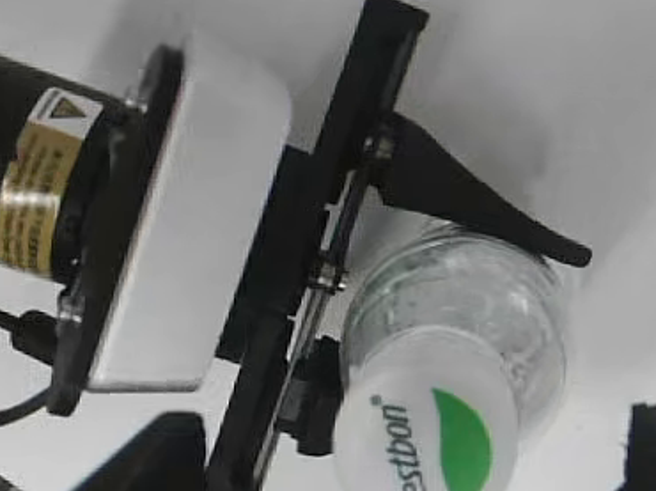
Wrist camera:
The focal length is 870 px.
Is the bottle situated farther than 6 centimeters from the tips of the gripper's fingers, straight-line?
no
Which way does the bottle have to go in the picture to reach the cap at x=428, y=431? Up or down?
down
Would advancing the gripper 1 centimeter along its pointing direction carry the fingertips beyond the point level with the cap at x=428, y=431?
no
